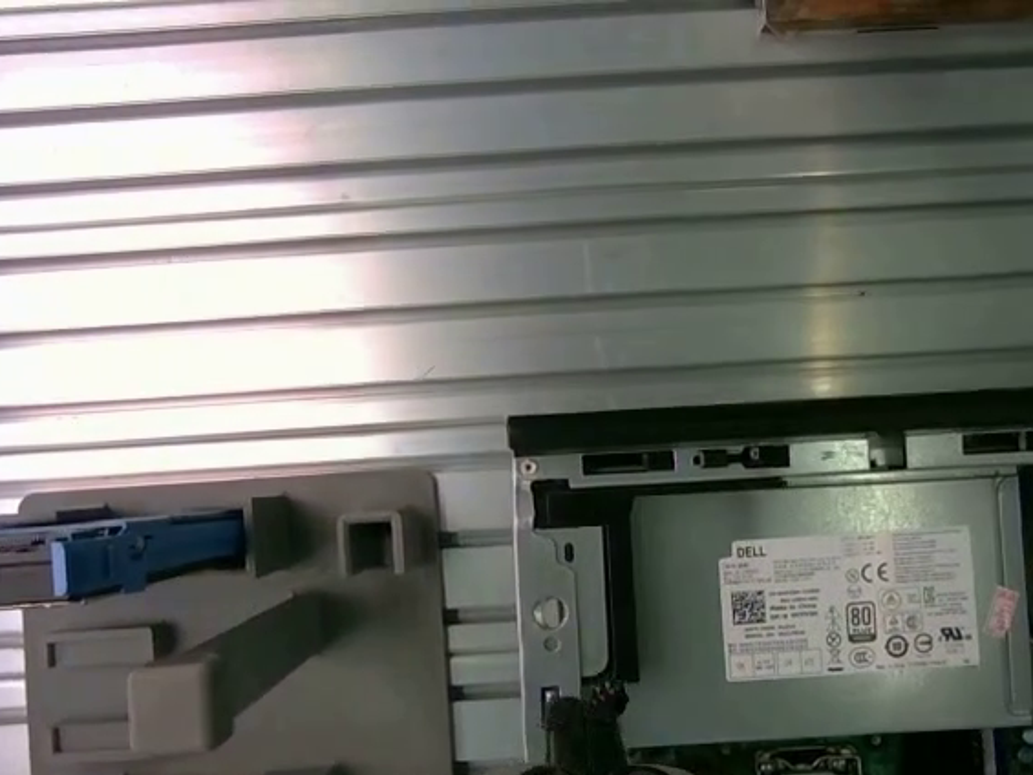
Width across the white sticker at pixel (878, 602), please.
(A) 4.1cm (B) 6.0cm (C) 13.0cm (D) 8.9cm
A
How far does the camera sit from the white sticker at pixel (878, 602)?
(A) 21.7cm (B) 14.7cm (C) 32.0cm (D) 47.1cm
A
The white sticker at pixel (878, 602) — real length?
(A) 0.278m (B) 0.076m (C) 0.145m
B
